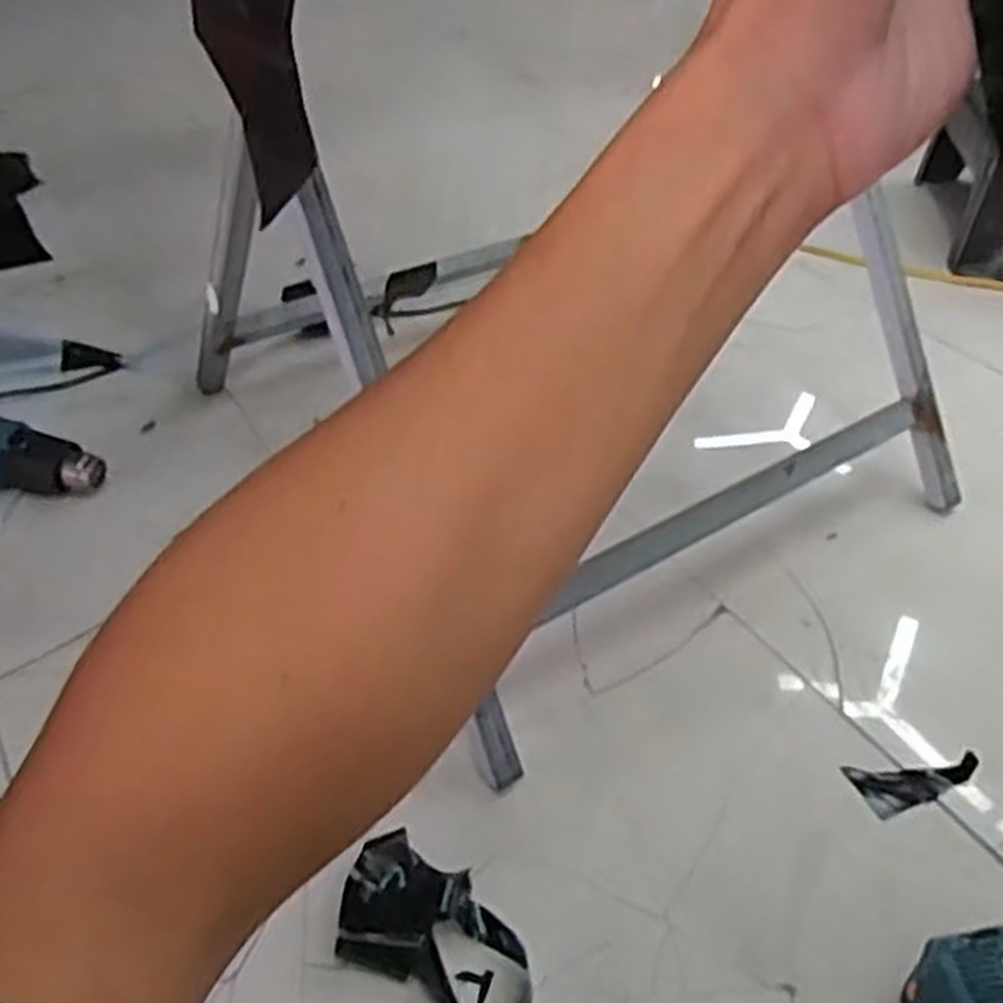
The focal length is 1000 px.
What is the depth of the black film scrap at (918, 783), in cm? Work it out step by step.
Opposite edges: (843, 776), (978, 760)
True span ≈ 10.8 cm
Span in the image = √((978 - 843)² + (776 - 760)²) = 136 px
Distance = focal length × true span / span in the image = 1000 × 10.8 / 136 = 79.4 cm
